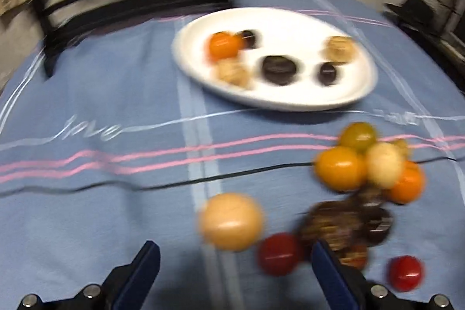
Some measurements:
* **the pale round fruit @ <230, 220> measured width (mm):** 45
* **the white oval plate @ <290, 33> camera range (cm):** 32
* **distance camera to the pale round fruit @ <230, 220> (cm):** 16
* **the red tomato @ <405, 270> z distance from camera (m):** 0.14
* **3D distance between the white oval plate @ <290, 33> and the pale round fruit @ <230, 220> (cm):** 32
